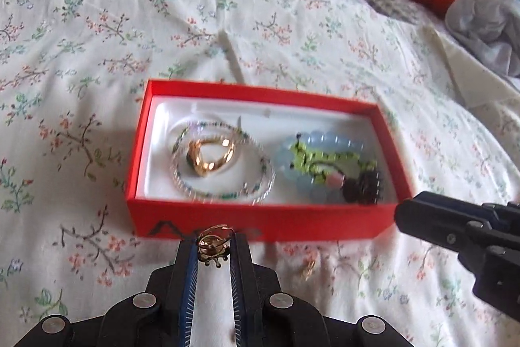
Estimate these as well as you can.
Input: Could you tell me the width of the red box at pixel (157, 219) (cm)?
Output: Approx. 10.6 cm.
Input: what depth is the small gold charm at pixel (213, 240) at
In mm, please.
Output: Approx. 123 mm.
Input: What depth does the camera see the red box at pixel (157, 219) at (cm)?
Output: Approx. 16.1 cm.
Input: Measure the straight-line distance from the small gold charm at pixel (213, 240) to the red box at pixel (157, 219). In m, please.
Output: Approx. 0.050 m.
